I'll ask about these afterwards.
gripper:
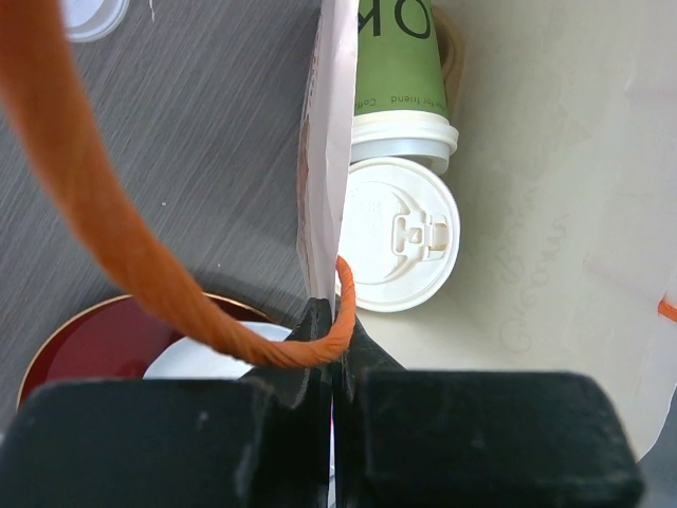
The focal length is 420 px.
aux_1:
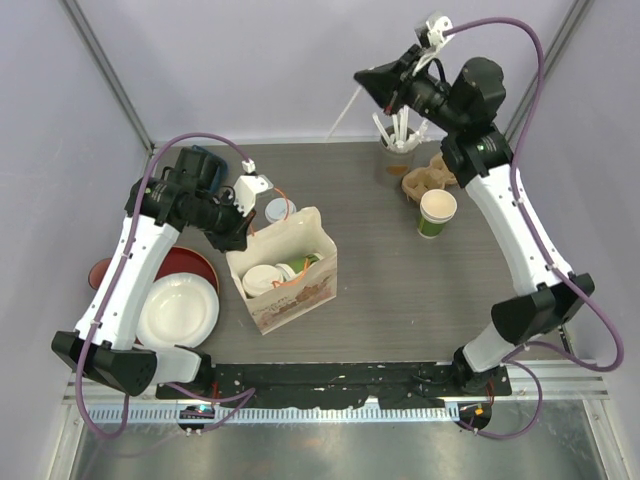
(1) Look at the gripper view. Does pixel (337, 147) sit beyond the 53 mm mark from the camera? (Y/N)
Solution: Y
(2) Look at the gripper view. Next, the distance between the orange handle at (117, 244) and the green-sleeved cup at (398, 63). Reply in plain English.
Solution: Straight-line distance, the orange handle at (117, 244) to the green-sleeved cup at (398, 63): 224 mm.
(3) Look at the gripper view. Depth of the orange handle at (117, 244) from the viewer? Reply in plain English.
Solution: Looking through the camera, the orange handle at (117, 244) is about 65 mm away.
